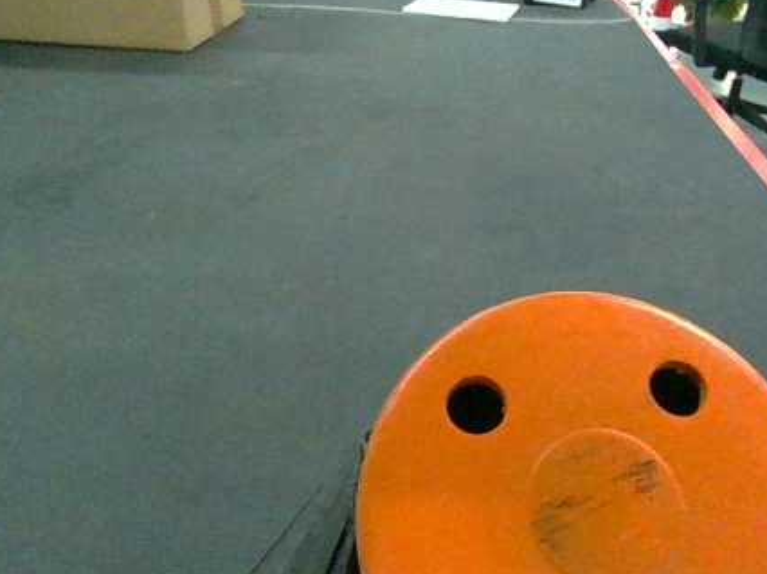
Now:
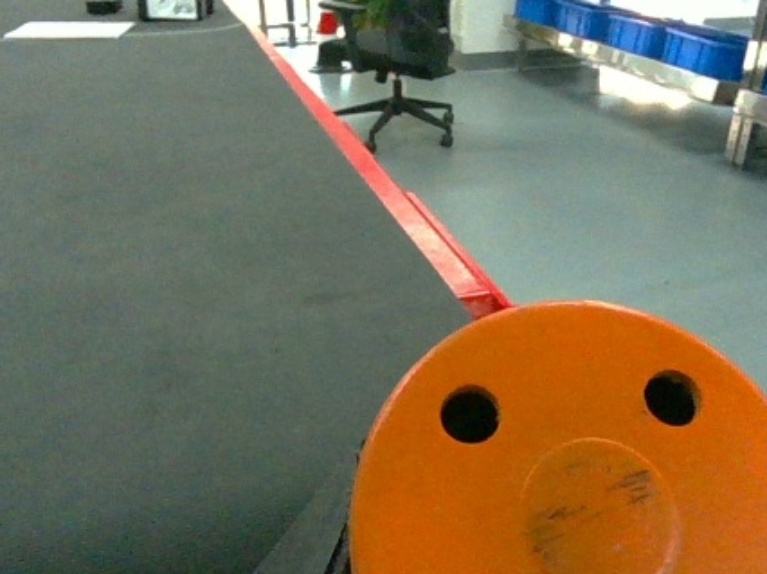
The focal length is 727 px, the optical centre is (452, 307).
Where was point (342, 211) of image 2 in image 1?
out of view
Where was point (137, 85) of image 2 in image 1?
[536, 83]
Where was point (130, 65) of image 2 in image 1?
[521, 55]
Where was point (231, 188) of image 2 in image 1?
[665, 241]
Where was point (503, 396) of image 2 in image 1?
moved
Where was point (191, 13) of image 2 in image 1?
[576, 0]
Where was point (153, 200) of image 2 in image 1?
[582, 243]
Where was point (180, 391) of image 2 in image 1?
hidden
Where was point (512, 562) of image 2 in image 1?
moved
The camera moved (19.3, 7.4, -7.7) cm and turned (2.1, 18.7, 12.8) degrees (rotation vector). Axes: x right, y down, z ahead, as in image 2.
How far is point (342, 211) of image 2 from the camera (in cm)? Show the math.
Same point in image 1: out of view, so can't triangulate
Depth ≈ 72.5 cm
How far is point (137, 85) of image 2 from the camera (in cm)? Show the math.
Same point in image 1: (536, 83)
Lens distortion: small
With the camera's turn undone = (536, 83) rotated by (-2.1, -18.7, -12.8) degrees = (248, 120)
Shift in x = 248 - 137 = 111 px
Pixels from centre = 248 - 452 = -204 px
Depth = (focal length · move right - pixels from centre · move ahead) / shift = (727 · 19.3 - (-204) · (-7.7)) / 111 = (14031.1 - 1570.8) / 111 = 12460.3 / 111 = 112.3 cm
